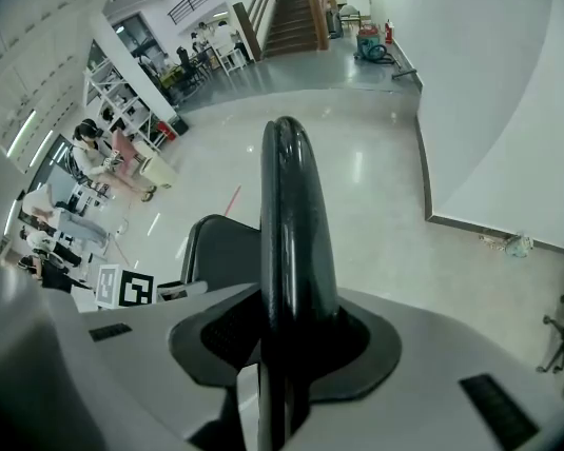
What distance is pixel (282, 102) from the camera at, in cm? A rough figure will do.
Approx. 146 centimeters.
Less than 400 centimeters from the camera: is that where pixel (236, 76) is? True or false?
True.
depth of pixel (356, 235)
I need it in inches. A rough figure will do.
Approx. 37 inches.
